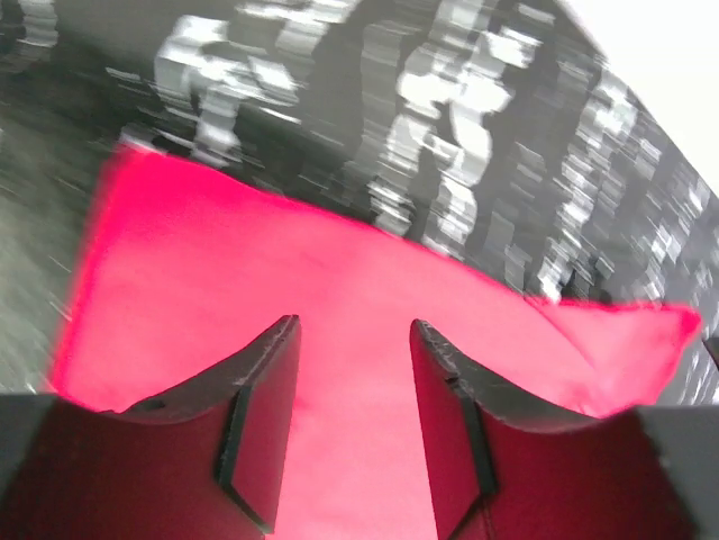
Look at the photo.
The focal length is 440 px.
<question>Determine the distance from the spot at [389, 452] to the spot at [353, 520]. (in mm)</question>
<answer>About 49 millimeters, straight-line.</answer>
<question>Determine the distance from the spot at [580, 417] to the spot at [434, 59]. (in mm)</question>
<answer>About 204 millimeters, straight-line.</answer>
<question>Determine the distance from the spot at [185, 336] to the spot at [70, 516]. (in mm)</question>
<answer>About 159 millimeters, straight-line.</answer>
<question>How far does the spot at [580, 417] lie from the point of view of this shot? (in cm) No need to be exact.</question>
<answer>Roughly 7 centimeters.</answer>
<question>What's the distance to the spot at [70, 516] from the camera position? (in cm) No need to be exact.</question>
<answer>Around 4 centimeters.</answer>
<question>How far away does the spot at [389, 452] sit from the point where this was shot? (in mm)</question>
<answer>276 millimeters.</answer>
